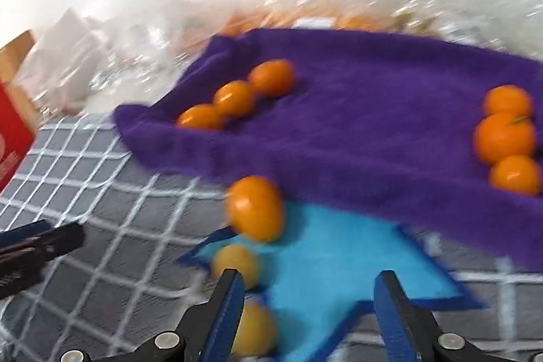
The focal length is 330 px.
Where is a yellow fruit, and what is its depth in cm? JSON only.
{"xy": [235, 255], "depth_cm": 16.7}
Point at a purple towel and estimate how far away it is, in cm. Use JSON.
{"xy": [377, 120], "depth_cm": 25.4}
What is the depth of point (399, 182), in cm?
17.0
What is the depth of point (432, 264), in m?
0.167
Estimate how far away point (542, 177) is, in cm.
18.4
